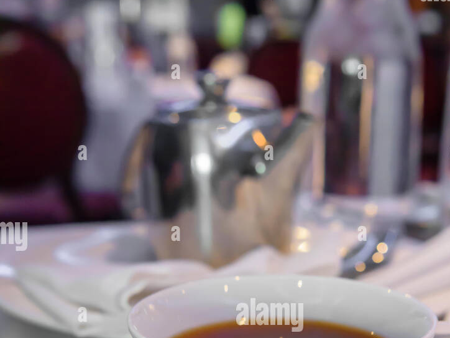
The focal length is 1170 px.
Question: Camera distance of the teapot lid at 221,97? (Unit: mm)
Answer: 652 mm

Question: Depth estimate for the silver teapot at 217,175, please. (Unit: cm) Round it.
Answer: 62 cm

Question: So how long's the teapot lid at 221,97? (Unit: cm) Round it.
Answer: 7 cm

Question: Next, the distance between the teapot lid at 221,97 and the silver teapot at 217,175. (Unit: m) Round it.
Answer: 0.06 m

